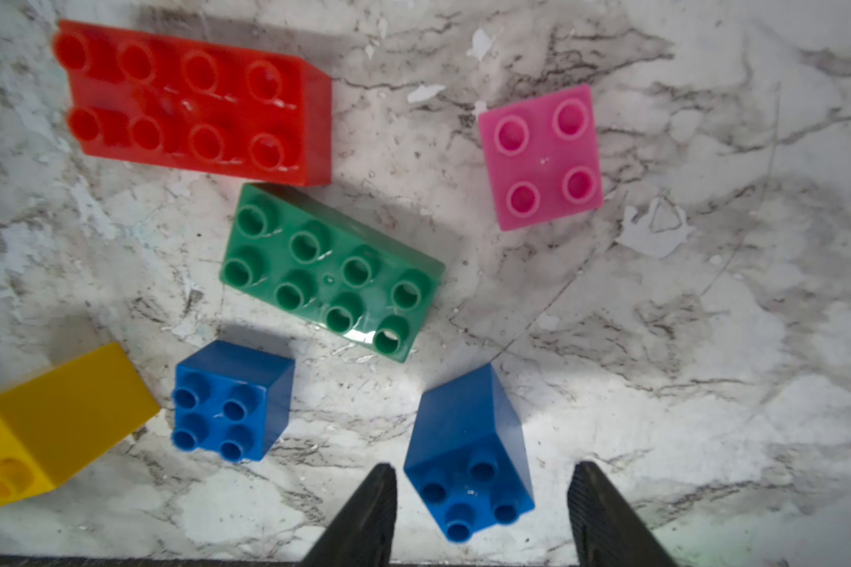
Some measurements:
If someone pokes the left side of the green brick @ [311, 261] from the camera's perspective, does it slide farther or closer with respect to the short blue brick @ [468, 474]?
closer

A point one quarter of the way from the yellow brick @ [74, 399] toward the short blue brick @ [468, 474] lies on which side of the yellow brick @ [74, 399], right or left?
right

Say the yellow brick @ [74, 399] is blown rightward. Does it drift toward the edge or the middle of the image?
the middle

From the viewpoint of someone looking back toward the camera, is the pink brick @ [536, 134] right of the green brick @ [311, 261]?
no

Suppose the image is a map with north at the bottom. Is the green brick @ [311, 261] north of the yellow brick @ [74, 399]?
no

